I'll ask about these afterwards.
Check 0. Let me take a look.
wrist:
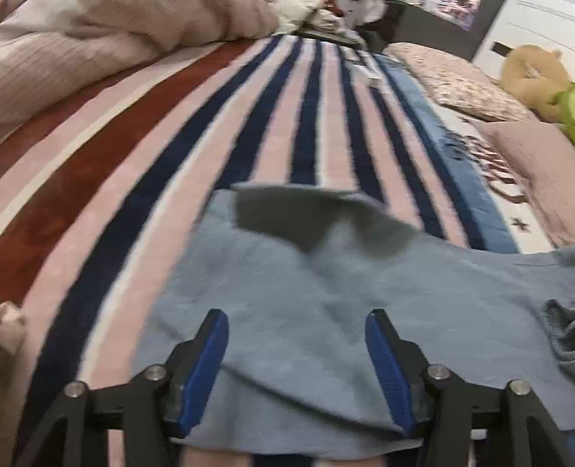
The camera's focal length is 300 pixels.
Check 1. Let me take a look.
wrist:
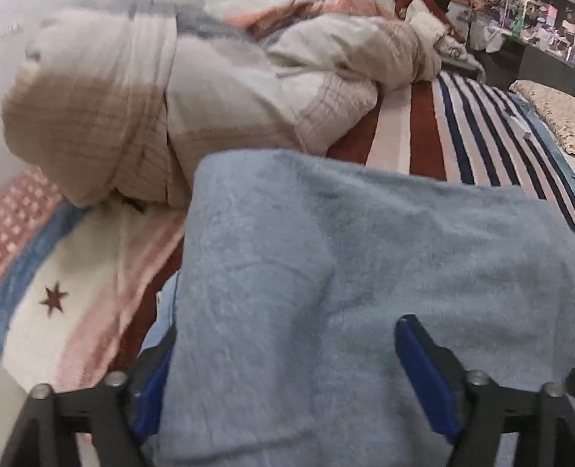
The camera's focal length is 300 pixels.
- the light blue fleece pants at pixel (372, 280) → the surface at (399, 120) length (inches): 24
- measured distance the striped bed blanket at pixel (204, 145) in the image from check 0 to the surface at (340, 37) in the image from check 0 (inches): 65
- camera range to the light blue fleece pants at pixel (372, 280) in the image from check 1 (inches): 6
